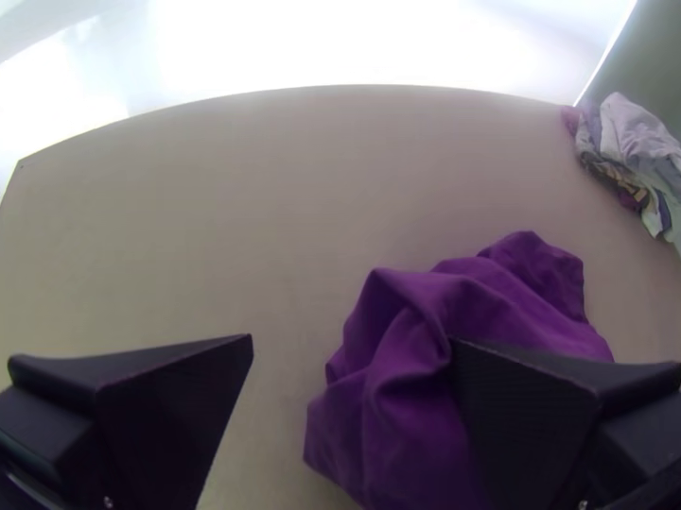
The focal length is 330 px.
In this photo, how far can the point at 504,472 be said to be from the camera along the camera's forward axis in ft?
0.209

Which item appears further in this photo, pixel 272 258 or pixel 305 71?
pixel 305 71

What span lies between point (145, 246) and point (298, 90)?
315 millimetres

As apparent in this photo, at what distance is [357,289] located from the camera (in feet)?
0.955

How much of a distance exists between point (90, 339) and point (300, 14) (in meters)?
0.653

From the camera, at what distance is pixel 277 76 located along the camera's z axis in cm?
63.3

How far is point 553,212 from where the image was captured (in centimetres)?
38.4

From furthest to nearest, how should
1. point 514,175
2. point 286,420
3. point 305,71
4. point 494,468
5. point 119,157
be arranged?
point 305,71
point 514,175
point 119,157
point 286,420
point 494,468

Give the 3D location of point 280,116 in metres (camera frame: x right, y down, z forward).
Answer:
(-0.080, -0.185, 0.403)

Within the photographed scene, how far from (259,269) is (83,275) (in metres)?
0.193

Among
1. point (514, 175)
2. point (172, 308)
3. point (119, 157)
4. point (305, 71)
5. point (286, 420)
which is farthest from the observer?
point (305, 71)

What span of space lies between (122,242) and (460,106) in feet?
1.718

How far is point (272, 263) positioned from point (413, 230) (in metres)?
0.147

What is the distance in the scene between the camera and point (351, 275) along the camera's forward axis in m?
0.297

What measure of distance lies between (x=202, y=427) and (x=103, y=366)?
0.035 meters

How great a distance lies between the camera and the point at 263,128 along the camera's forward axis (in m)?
0.387

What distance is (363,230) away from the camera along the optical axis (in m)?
0.324

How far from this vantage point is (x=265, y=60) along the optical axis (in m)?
0.593

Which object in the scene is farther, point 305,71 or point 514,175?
point 305,71

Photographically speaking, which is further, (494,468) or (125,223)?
(125,223)

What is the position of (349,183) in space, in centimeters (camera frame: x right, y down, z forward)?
(1.0, -7.9, 35.4)

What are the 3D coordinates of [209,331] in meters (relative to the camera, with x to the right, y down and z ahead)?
(-0.110, 0.064, 0.254)

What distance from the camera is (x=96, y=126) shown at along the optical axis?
55.0 centimetres
